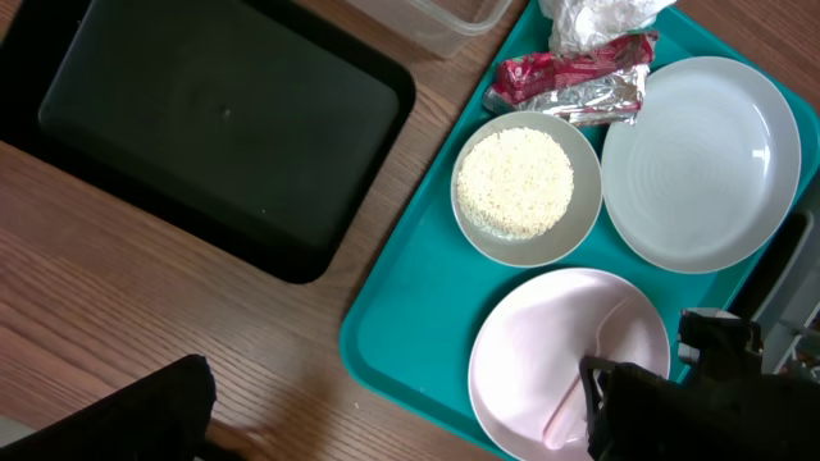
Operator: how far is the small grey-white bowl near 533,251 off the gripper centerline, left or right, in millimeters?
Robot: I'd say 105mm right.
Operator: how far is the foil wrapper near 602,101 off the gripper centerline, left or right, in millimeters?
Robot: I'd say 149mm right.
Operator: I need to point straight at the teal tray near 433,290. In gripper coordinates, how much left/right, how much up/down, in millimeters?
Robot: Shift 20mm right and 137mm down.
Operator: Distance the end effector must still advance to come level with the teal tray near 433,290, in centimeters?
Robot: Approx. 23.9cm.
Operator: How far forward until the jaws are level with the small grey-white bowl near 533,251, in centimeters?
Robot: Around 24.1cm to go.
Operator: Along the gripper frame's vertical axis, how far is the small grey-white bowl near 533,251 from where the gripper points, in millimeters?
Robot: The gripper should go 99mm down.
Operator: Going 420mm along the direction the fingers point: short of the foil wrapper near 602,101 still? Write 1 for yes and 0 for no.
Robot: 0
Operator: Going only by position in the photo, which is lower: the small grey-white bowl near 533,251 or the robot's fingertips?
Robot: The robot's fingertips are lower in the photo.
